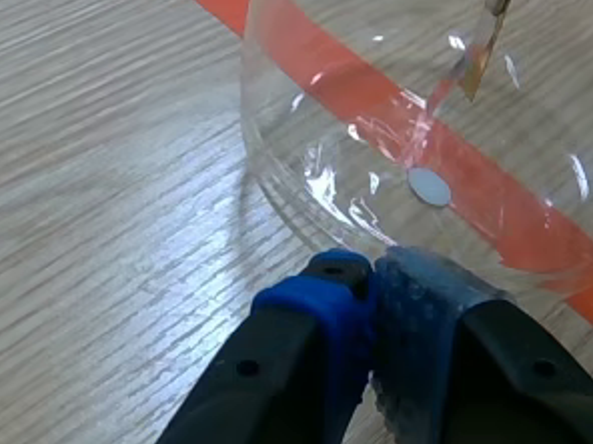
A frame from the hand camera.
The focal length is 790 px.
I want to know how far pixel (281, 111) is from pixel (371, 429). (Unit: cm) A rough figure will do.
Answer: 8 cm
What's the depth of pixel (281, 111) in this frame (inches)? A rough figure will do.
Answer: 7 in
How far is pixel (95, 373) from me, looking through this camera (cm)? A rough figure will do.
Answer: 15 cm
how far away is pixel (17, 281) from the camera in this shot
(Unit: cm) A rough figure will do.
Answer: 16 cm
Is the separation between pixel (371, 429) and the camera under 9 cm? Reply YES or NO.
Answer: NO
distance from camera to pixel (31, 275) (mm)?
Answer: 160 mm
